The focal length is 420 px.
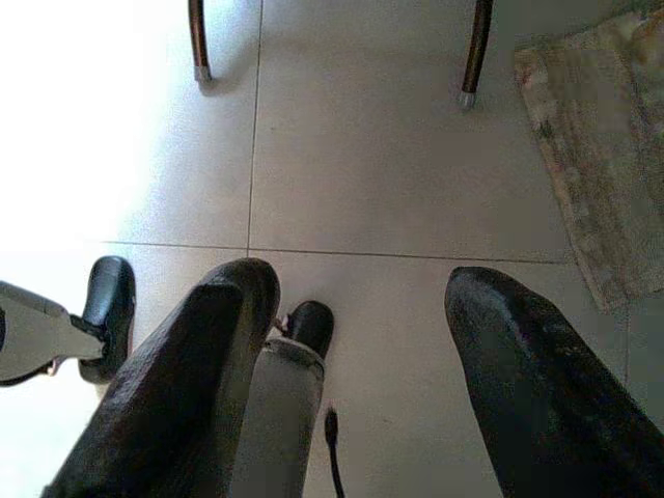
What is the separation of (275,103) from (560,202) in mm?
476

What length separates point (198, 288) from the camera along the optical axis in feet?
0.251

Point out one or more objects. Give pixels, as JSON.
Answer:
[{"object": "tiled floor", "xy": [363, 156]}]

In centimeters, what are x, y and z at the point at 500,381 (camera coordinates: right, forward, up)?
(3.1, 7.5, -2.4)

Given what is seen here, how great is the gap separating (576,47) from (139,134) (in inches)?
27.69

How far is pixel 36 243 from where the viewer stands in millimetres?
668

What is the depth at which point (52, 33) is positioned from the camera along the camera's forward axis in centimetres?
68.9

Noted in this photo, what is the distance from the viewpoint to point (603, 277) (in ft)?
2.121

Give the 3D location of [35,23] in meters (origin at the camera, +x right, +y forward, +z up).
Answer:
(-0.486, 0.692, 0.370)

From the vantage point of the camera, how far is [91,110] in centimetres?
68.0

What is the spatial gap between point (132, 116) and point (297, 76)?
27.5 centimetres

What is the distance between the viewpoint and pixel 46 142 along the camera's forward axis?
0.678 meters

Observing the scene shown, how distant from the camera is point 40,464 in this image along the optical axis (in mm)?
641

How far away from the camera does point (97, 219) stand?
0.667m

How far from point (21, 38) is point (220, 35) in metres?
0.334
